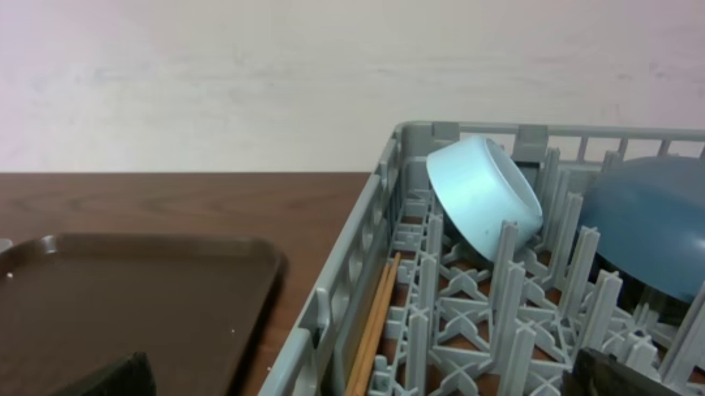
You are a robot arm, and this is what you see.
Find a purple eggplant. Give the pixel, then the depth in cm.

No purple eggplant in this image.

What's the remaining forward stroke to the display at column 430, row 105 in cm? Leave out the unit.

Not in view.

